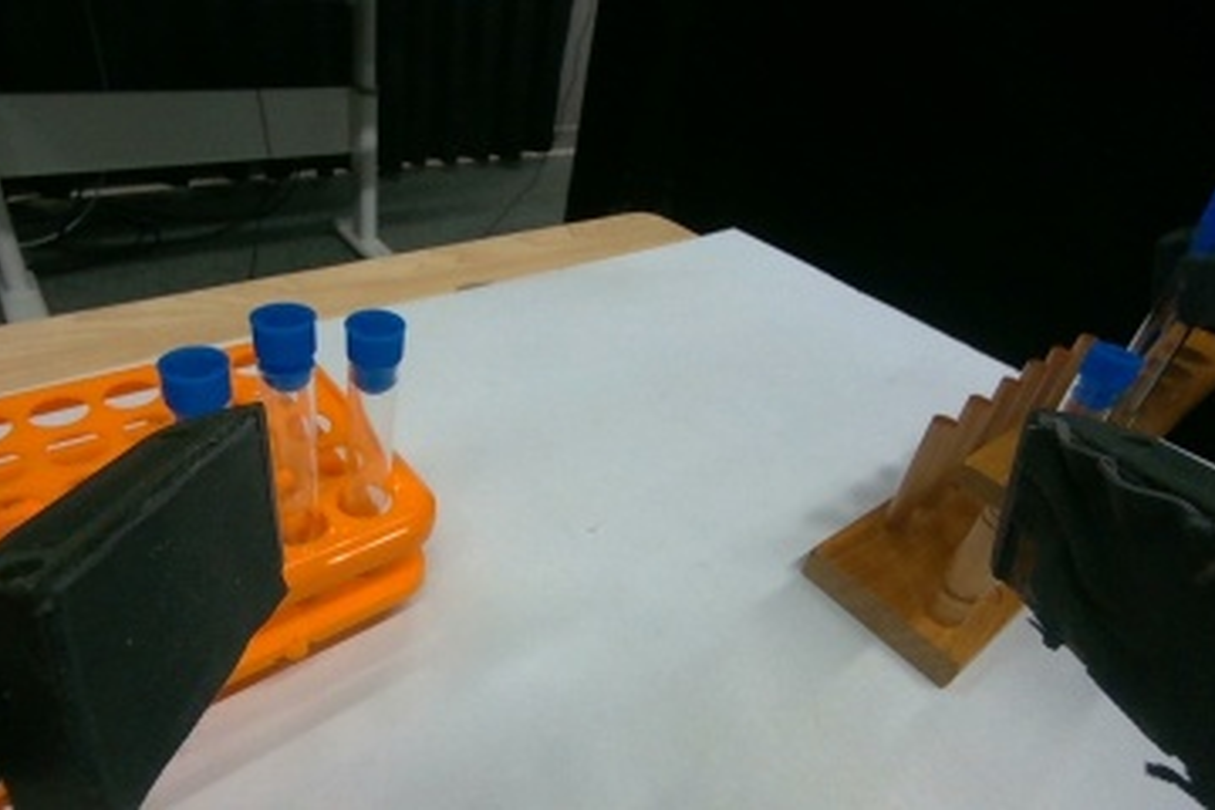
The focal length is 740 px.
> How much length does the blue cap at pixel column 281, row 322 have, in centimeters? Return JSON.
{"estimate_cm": 2.2}
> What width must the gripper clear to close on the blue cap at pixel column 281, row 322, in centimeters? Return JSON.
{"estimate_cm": 1.5}
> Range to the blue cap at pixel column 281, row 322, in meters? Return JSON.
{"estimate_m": 0.186}
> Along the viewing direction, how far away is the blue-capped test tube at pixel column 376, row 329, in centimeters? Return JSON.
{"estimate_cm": 20.0}
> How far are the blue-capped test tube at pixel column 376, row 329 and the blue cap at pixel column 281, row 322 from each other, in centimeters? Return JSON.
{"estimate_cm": 2.5}
